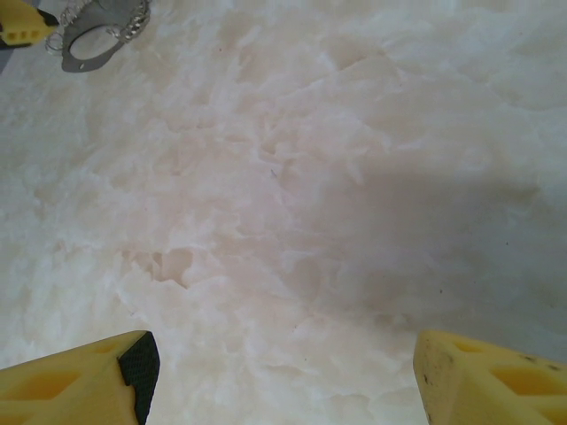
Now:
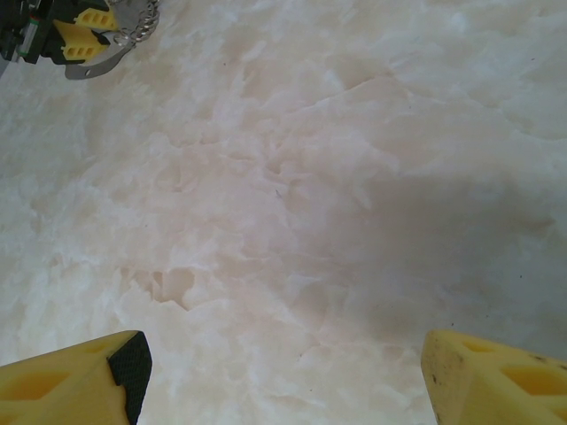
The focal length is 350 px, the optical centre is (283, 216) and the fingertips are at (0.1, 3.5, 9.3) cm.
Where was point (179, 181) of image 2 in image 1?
[177, 164]
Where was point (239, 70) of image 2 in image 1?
[235, 55]
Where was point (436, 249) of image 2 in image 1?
[425, 220]
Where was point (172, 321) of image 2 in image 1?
[172, 299]
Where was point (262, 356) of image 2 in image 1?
[258, 329]
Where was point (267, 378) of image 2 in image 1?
[264, 349]
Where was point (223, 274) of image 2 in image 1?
[221, 253]
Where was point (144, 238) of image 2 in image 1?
[144, 221]
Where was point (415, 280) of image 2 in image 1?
[405, 250]
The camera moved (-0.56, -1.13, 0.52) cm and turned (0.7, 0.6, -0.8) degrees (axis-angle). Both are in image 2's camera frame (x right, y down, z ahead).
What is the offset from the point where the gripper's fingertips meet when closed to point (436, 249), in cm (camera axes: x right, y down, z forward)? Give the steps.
Match in image 1: (425, 220)
Lens distortion: small
With the camera's turn undone = (425, 220) rotated by (-0.7, -0.6, 0.8) degrees = (421, 226)
Disparity in y = 226 - 249 = -23 px
Pixels from centre = 226 - 216 = 10 px
Depth = (focal length * move down - pixels from centre * move ahead) / disparity = (350 * (-1.13) - 10 * 0.52) / (-23) = (-395.5 - 5.2) / (-23) = -400.7 / (-23) = 17.4 cm
Right of the camera = (x - centre x) * depth / focal length = (436 - 283) * 17.4 / 350 = 7.6 cm
Down from the camera = (y - centre y) * depth / focal length = (249 - 216) * 17.4 / 350 = 1.6 cm
Offset = (right, down, depth) - fingertips = (7.6, 1.6, 17.4) - (0.1, 3.5, 9.3) = (7.5, -1.9, 8.1) cm
Is that point where the fingertips would close? no
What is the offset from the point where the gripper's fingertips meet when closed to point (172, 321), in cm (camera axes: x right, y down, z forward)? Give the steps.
Match in image 1: (172, 299)
Lens distortion: small
With the camera's turn undone = (172, 299) rotated by (-0.7, -0.6, 0.8) degrees = (166, 302)
Disparity in y = 302 - 321 = -19 px
Pixels from centre = 302 - 216 = 86 px
Depth = (focal length * move down - pixels from centre * move ahead) / disparity = (350 * (-1.13) - 86 * 0.52) / (-19) = (-395.5 - 44.72) / (-19) = -440.22 / (-19) = 23.2 cm
Right of the camera = (x - centre x) * depth / focal length = (172 - 283) * 23.2 / 350 = -7.4 cm
Down from the camera = (y - centre y) * depth / focal length = (321 - 216) * 23.2 / 350 = 7.0 cm
Offset = (right, down, depth) - fingertips = (-7.4, 7.0, 23.2) - (0.1, 3.5, 9.3) = (-7.5, 3.5, 13.9) cm
Is that point where the fingertips would close? no
